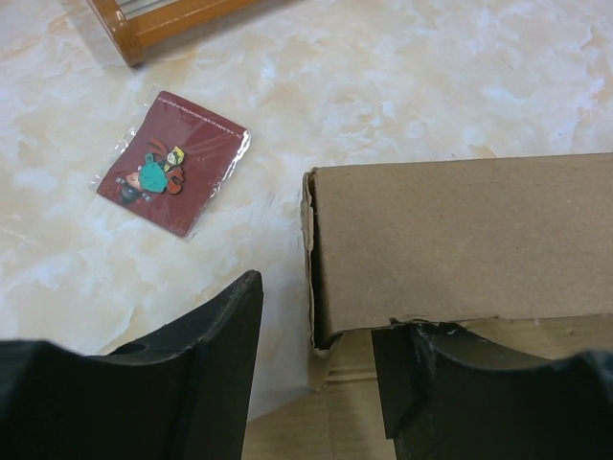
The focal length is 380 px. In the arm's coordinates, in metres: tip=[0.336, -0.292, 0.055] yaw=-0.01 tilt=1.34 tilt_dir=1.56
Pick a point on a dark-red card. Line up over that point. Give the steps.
Dark-red card: at (186, 148)
Going straight down, the gripper lands at: (313, 278)
Error right in the picture ≈ -0.071 m
Error up in the picture ≈ 0.081 m
Picture right, in the arm's axes = (cos(yaw), sin(yaw)) = (cos(-0.01), sin(-0.01)) = (1.000, -0.010)
Picture up, in the arm's axes = (-sin(yaw), cos(yaw)) = (0.010, 1.000)
Move = error right * picture right + error up * picture up = -0.071 * (1.000, -0.010) + 0.081 * (0.010, 1.000) = (-0.070, 0.082) m
Target = tip + move = (0.336, -0.292) + (-0.070, 0.082) = (0.266, -0.210) m
Distance to move = sqrt((-0.070)^2 + 0.082^2) = 0.108 m
Lined up before the move (within 0.02 m)? 0.108 >= 0.02, so no
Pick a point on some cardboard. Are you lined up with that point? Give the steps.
Cardboard: at (503, 239)
Going straight down, the gripper lands at: (313, 278)
Error right in the picture ≈ 0.047 m
Error up in the picture ≈ -0.010 m (measured in the arm's xy plane; from this camera angle, the point appears above the landing spot)
Picture right, in the arm's axes = (cos(yaw), sin(yaw)) = (cos(-0.01), sin(-0.01)) = (1.000, -0.010)
Picture up, in the arm's axes = (-sin(yaw), cos(yaw)) = (0.010, 1.000)
Move = error right * picture right + error up * picture up = 0.047 * (1.000, -0.010) + (-0.010) * (0.010, 1.000) = (0.047, -0.010) m
Target = tip + move = (0.336, -0.292) + (0.047, -0.010) = (0.383, -0.302) m
Distance to move = sqrt(0.047^2 + (-0.010)^2) = 0.048 m
Lined up (within 0.02 m)? 0.048 >= 0.02, so no
